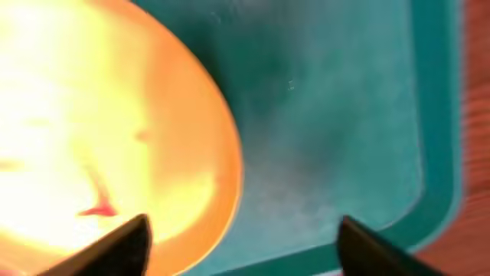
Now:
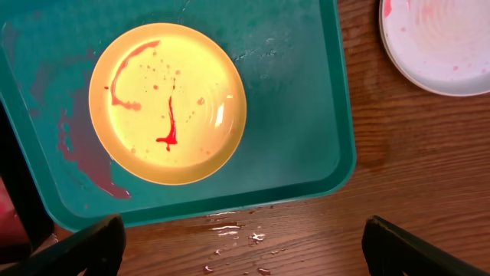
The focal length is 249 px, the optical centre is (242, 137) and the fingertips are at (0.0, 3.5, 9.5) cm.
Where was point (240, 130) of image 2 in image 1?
[233, 177]
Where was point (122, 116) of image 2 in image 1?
out of view
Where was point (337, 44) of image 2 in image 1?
out of view
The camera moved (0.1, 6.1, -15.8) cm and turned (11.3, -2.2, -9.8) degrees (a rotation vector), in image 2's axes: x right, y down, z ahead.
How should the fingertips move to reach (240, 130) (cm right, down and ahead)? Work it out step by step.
In image 1: (233, 177)
Lens distortion: small
Without the rotation = (233, 177) rotated by (-11.3, 2.2, 9.8) degrees = (231, 228)
Disparity in y = 228 - 130 = 98 px
Pixels from centre = 228 - 137 = 91 px
Depth = (focal length * move down - pixels from centre * move ahead) / disparity = (249 * 6.1 - 91 * (-15.8)) / 98 = (1518.9 - (-1437.8)) / 98 = 2956.7 / 98 = 30.2 cm
Right of the camera = (x - centre x) * depth / focal length = (240 - 242) * 30.2 / 249 = -0.2 cm
Down from the camera = (y - centre y) * depth / focal length = (130 - 137) * 30.2 / 249 = -0.8 cm
From the fingertips = (right, down, depth) - fingertips = (-0.2, -0.8, 30.2) - (0.0, 3.5, 9.5) = (-0.2, -4.3, 20.7) cm
If I closed now, would that point be between the fingertips? no
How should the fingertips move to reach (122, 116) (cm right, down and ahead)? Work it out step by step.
In image 1: out of view, so can't triangulate
Estimated depth ≈ 30.9 cm
Right of the camera ≈ -15.0 cm
Down from the camera ≈ -2.5 cm
From the fingertips = (right, down, depth) - fingertips = (-15.0, -2.5, 30.9) - (0.0, 3.5, 9.5) = (-15.0, -6.0, 21.4) cm
If I closed now, would that point be between the fingertips? no
